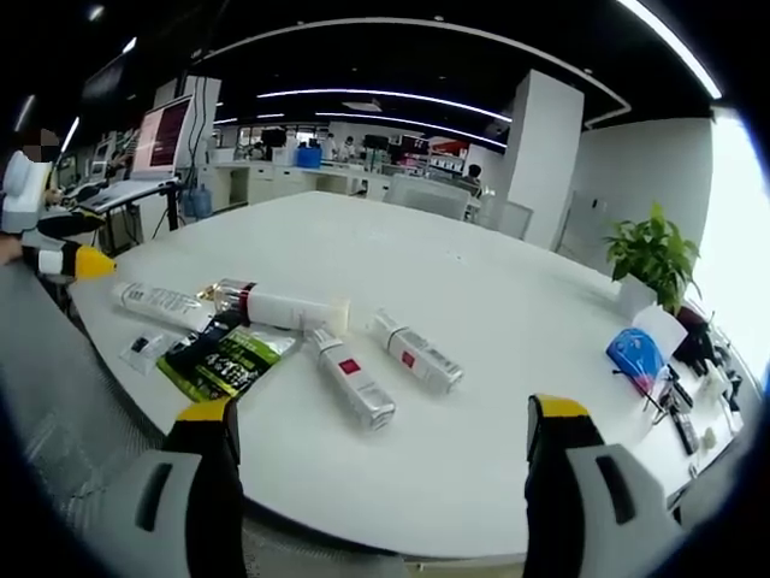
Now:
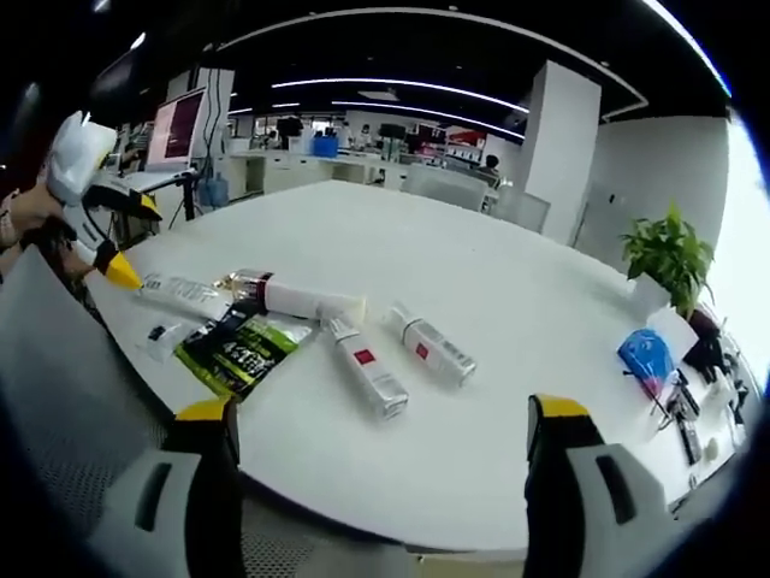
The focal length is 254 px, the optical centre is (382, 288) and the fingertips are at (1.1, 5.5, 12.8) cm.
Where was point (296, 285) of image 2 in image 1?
[279, 295]
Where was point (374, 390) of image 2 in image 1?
[360, 400]
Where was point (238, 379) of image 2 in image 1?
[222, 392]
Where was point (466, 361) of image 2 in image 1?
[453, 369]
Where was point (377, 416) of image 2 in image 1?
[363, 426]
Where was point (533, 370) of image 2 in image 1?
[521, 373]
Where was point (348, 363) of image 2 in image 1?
[333, 373]
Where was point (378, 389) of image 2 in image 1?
[364, 399]
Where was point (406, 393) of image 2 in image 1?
[392, 402]
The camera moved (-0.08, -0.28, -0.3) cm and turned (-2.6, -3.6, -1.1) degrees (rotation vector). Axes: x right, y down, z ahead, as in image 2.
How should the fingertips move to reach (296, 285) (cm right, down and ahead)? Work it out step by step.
In image 1: (279, 295)
Lens distortion: small
Corrected for the turn = (279, 295) rotated by (2.6, 3.6, 1.1) degrees = (297, 282)
Parallax in y = 282 − 285 = -3 px, too small to triangulate
Depth by eye ≈ 27.5 cm
Right of the camera ≈ -9.7 cm
Down from the camera ≈ -0.3 cm
From the fingertips = (right, down, depth) − fingertips = (-9.7, -0.3, 27.5) − (1.1, 5.5, 12.8) = (-10.8, -5.8, 14.7) cm
Between the fingers? no
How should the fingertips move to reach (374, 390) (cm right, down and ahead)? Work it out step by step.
In image 1: (360, 400)
Lens distortion: small
Corrected for the turn = (360, 400) rotated by (2.6, 3.6, 1.1) degrees = (374, 386)
Parallax in y = 386 − 390 = -4 px, too small to triangulate
Depth by eye ≈ 18.7 cm
Right of the camera ≈ -0.6 cm
Down from the camera ≈ 8.0 cm
From the fingertips = (right, down, depth) − fingertips = (-0.6, 8.0, 18.7) − (1.1, 5.5, 12.8) = (-1.7, 2.5, 5.9) cm
Between the fingers? no
